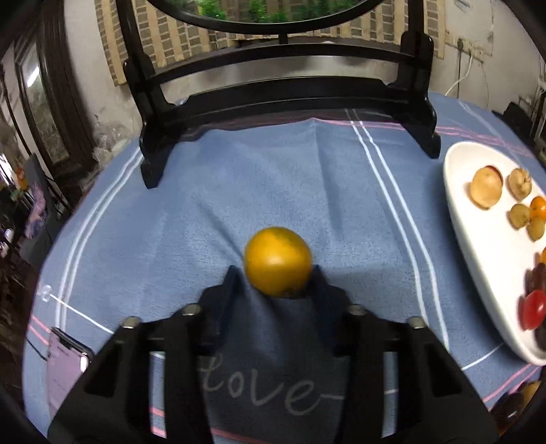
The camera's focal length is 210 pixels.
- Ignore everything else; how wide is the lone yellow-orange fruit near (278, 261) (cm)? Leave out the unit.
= 3.6
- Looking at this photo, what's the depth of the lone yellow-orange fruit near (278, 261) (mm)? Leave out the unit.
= 99
